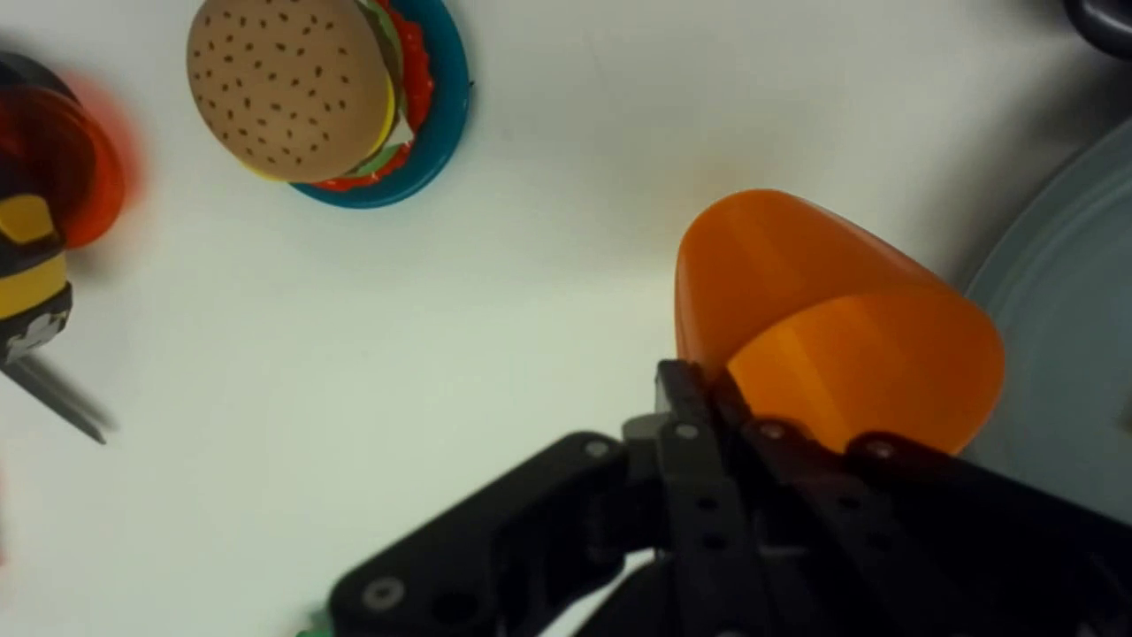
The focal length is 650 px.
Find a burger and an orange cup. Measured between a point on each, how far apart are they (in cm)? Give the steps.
Burger: at (308, 67), depth ~ 19.7 cm
Orange cup: at (854, 348), depth ~ 19.2 cm
Offset in the image plane ~ 18.5 cm
Depth offset = 19.7 - 19.2 = 0.5 cm
Distance = sqrt(offset in the image plane**2 + depth offset**2) = sqrt(18.5**2 + 0.5**2) = 18.5 cm
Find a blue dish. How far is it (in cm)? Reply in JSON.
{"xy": [442, 129], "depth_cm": 25.3}
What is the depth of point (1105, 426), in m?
0.274
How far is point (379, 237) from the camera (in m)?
0.281
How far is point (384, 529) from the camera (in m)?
0.332
